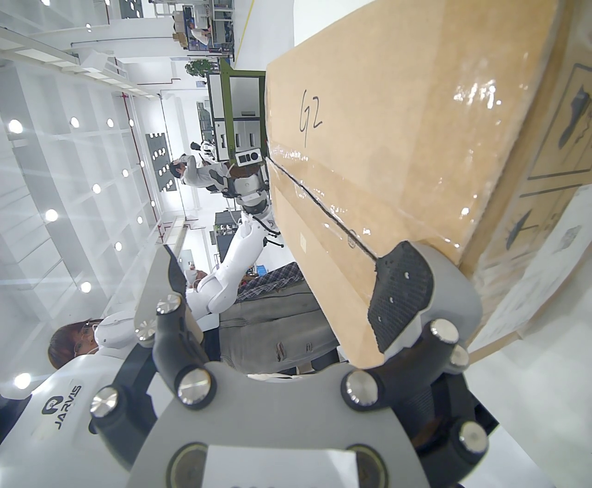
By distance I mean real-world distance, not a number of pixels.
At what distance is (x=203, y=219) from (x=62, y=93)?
13.128 feet

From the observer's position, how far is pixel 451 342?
0.061m

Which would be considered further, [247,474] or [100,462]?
[100,462]

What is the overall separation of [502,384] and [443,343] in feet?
0.874

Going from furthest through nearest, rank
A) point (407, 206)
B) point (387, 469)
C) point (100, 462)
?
point (100, 462), point (407, 206), point (387, 469)

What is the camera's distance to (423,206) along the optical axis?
0.271 ft

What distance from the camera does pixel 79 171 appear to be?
455.2 cm

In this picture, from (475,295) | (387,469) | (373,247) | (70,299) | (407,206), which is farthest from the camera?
(70,299)

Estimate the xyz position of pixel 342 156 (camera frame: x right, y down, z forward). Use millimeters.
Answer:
(33, -49, 134)

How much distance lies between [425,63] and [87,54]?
7.573 m

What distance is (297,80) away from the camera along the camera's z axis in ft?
0.580

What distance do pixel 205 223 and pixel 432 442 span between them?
640.8cm

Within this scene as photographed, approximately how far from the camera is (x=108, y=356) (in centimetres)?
44.3

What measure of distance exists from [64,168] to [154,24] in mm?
3881

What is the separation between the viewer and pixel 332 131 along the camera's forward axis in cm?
14.0

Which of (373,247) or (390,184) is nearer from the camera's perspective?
(390,184)

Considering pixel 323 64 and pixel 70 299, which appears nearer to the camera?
pixel 323 64

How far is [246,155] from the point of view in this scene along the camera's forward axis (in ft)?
1.717

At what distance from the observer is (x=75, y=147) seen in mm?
4490

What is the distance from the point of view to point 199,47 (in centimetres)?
504.6

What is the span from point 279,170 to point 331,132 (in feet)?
0.524

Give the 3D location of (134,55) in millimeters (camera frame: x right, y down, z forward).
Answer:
(-3680, -4397, 4928)

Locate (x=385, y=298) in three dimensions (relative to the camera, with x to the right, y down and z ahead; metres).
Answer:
(0.038, 0.024, 0.085)
